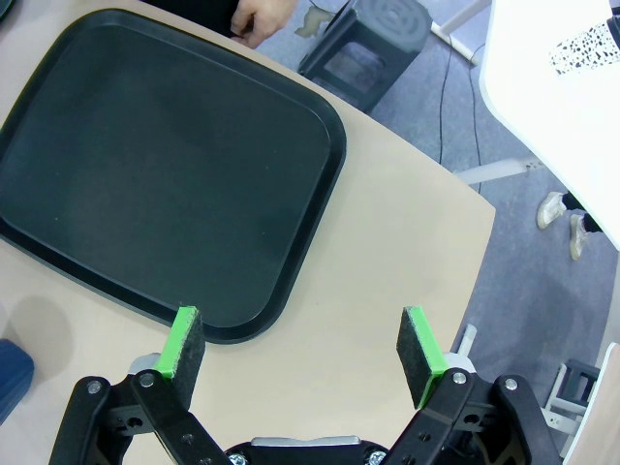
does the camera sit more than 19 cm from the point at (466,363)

no

